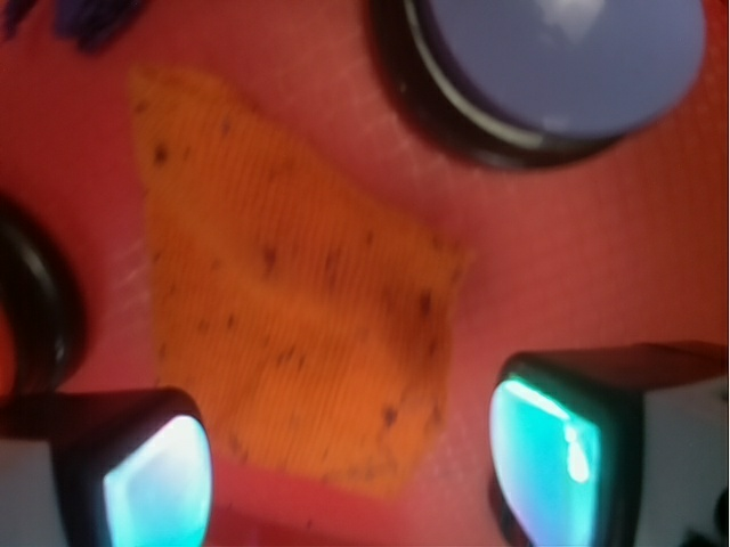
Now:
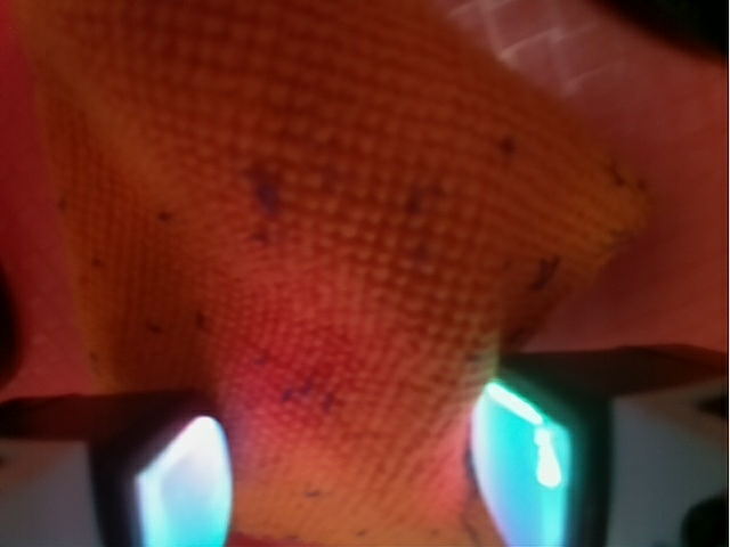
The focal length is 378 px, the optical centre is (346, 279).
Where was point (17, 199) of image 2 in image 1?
[106, 248]
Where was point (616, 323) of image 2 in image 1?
[477, 326]
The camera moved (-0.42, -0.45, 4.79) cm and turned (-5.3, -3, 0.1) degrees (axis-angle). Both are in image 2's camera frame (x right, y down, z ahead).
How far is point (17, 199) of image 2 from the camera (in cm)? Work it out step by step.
Match in image 1: (106, 248)
Lens distortion: too large to triangulate
Depth: about 6.8 cm
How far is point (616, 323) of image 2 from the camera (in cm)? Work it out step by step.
Match in image 1: (477, 326)
Lens distortion: too large to triangulate
Depth: about 7.0 cm
